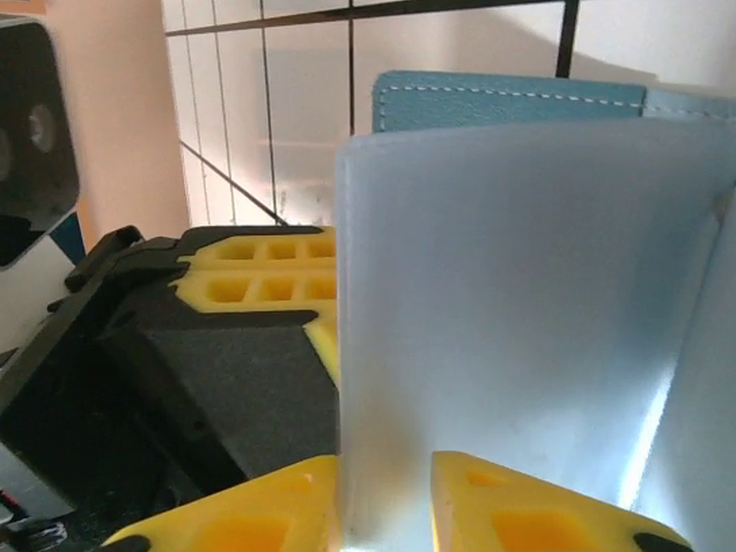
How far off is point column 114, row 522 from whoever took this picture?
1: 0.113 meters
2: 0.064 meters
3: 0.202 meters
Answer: 1
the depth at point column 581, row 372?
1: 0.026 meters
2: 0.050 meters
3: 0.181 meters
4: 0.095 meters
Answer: 4
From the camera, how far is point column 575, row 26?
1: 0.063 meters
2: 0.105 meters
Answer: 2
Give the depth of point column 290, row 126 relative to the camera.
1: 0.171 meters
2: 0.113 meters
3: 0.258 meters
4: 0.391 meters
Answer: 3
